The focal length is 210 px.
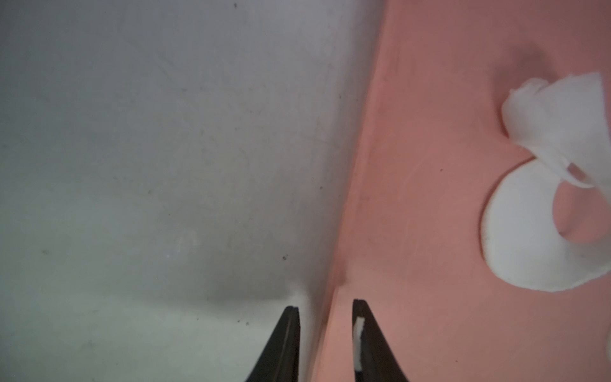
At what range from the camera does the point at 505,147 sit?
0.345ft

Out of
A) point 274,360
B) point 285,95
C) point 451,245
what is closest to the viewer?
point 274,360

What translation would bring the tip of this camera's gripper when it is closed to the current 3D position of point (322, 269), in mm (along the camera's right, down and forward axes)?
(5, -14, 10)

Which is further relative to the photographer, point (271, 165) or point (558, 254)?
point (558, 254)

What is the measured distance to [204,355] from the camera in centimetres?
10.5

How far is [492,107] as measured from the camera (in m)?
0.099

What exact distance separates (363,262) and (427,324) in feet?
0.188

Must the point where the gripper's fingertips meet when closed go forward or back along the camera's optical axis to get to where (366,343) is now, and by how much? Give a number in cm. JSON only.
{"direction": "back", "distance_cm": 2.6}

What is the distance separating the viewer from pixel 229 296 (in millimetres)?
100

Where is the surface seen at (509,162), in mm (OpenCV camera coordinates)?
(99, -13, 108)

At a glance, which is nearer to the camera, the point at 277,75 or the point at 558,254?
the point at 277,75

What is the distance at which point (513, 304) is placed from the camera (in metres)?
0.131

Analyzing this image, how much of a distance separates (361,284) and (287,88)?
0.307 ft

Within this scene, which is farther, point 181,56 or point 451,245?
point 451,245

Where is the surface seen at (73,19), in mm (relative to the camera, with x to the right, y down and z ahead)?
(-77, -52, 69)

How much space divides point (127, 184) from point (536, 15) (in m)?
0.183

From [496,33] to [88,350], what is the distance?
0.218 meters

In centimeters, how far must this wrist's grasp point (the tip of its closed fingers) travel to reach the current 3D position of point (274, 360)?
3.4

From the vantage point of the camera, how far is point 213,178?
8.7 cm

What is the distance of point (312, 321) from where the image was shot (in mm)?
111

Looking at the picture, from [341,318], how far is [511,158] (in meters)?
0.115

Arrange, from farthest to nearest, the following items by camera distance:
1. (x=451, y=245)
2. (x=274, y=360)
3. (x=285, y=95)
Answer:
(x=451, y=245)
(x=285, y=95)
(x=274, y=360)

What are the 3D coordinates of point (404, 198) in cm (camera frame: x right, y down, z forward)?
(4.4, 0.3, 10.2)

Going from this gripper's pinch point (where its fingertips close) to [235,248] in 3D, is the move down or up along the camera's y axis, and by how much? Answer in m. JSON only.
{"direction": "up", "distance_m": 0.026}

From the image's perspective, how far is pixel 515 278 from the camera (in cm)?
12.3

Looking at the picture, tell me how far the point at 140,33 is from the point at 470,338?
21.4 centimetres

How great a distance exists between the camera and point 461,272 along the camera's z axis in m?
0.118
